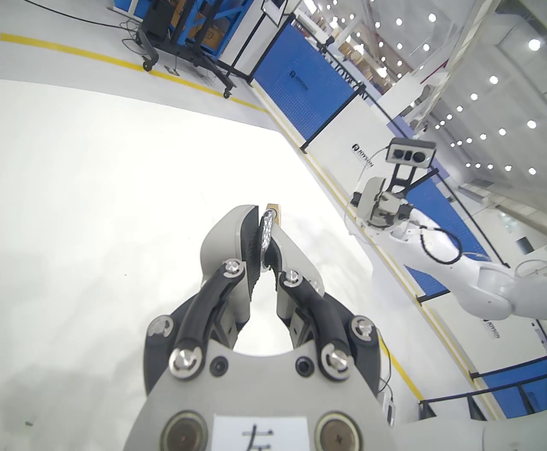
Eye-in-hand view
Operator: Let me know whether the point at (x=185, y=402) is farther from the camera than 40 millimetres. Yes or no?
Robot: Yes
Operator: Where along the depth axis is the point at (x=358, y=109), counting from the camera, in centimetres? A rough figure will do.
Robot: 262 centimetres
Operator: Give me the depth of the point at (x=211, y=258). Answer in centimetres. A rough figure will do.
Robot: 10 centimetres
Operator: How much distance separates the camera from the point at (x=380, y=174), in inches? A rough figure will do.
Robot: 108 inches
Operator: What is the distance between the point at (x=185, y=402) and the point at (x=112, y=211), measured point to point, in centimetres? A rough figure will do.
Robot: 24 centimetres
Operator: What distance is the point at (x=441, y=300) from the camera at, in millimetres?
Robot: 2937 millimetres
